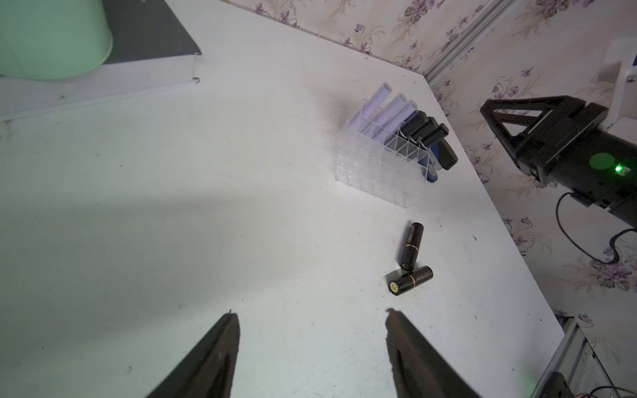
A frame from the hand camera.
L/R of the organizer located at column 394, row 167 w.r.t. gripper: right
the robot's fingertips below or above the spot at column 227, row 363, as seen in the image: above
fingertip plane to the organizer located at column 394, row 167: 0.337 metres
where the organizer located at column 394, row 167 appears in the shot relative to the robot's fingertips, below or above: above
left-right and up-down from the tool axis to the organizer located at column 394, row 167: right 0.152 metres, down 0.058 metres
